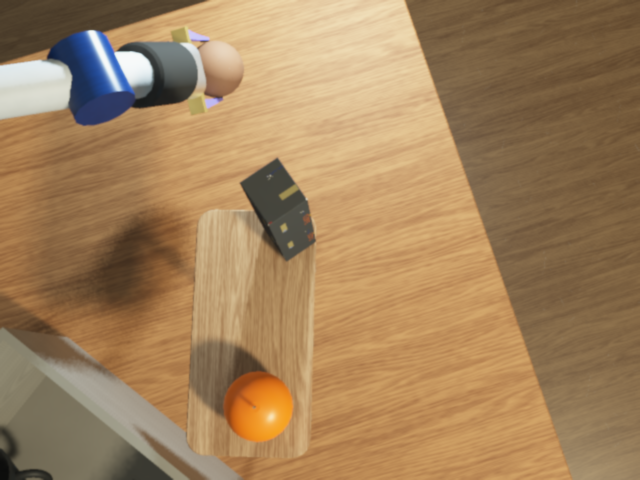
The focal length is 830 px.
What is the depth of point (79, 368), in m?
1.00
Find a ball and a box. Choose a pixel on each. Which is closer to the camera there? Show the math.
Ball: pixel (220, 68), depth ≈ 96.5 cm
Box: pixel (280, 208), depth ≈ 66.9 cm
Comparison: 66.9 < 96.5
Answer: box
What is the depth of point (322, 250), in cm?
113.9
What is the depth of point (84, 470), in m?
1.10
